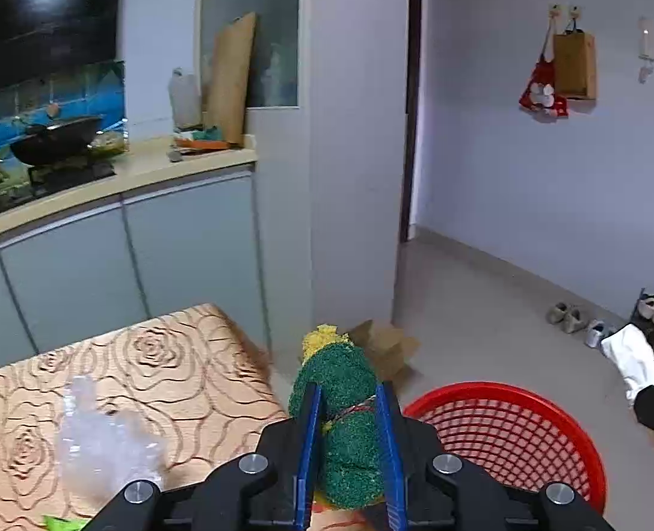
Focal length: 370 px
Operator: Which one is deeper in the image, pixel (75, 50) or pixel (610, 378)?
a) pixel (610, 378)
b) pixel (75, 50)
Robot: a
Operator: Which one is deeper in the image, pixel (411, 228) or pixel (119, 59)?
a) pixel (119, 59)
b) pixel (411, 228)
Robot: b
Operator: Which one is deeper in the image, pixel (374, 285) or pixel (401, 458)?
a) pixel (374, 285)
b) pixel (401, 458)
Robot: a
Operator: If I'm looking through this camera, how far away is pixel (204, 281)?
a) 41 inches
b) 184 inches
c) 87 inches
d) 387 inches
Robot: a
